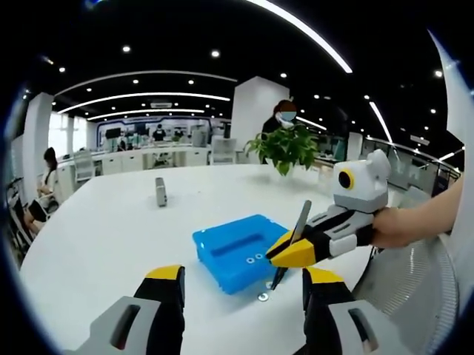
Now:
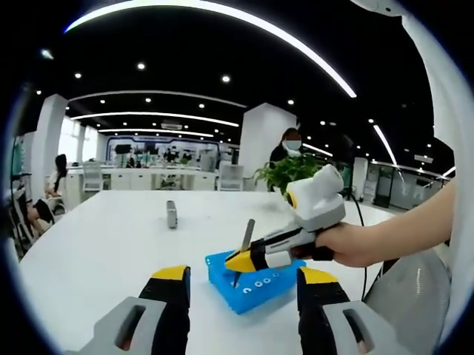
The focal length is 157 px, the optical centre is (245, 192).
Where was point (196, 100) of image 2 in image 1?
[185, 76]
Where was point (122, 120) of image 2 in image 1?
[110, 105]
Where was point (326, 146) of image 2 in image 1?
[320, 119]
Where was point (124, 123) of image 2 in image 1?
[113, 108]
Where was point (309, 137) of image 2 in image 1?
[302, 111]
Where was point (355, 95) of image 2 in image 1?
[351, 71]
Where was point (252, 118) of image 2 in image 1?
[243, 92]
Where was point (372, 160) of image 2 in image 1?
[367, 136]
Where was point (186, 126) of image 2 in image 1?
[176, 104]
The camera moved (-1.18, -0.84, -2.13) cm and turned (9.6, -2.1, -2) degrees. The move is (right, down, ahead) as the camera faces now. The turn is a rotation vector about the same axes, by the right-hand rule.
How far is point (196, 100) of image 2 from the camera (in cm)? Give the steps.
In image 1: (185, 76)
Lens distortion: too large to triangulate
Estimated depth ≈ 364.4 cm
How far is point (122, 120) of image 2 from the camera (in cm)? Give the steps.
In image 1: (110, 105)
Lens distortion: too large to triangulate
Estimated depth ≈ 406.8 cm
